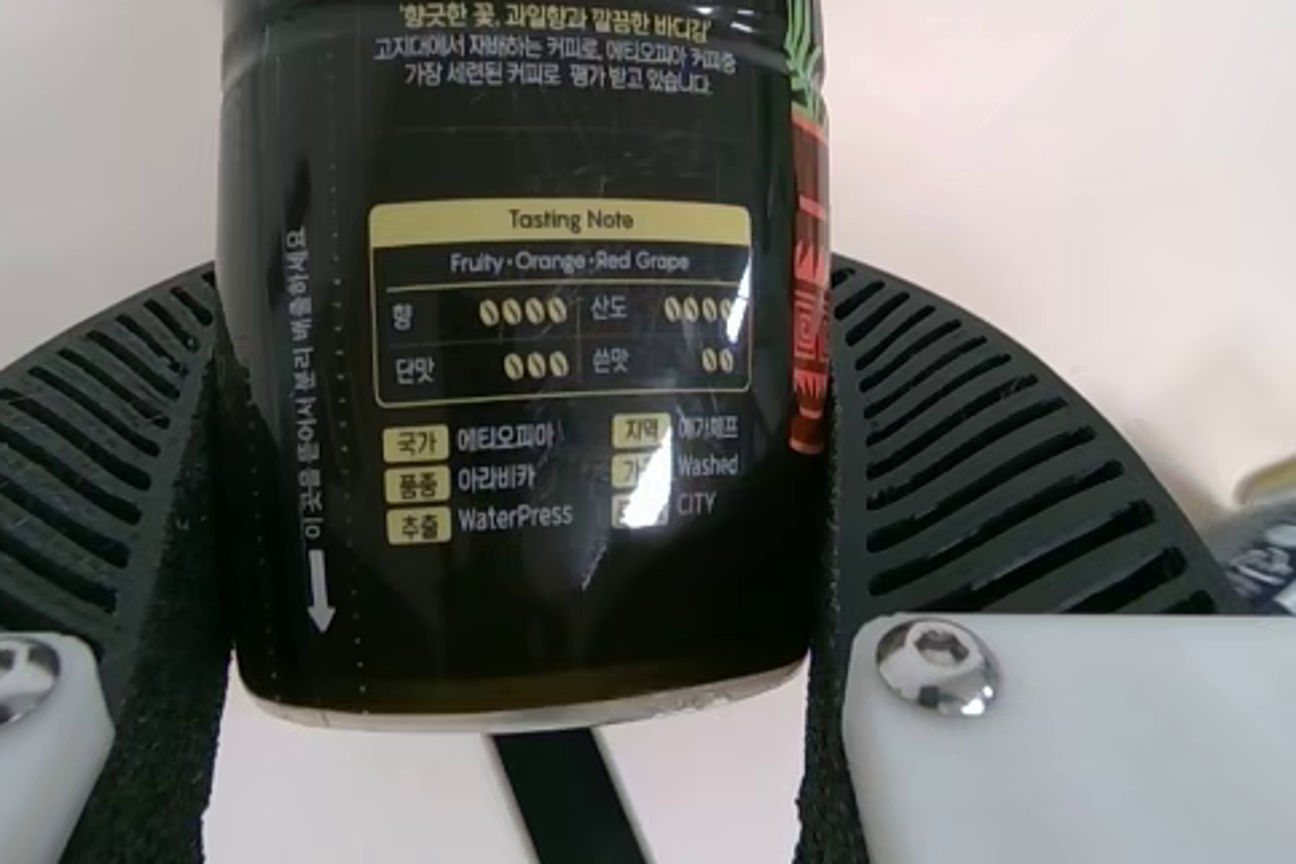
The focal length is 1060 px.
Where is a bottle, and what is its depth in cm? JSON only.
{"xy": [521, 250], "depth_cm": 8.5}
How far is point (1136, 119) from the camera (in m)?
0.271
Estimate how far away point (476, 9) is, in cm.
8.7
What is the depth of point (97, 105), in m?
0.236
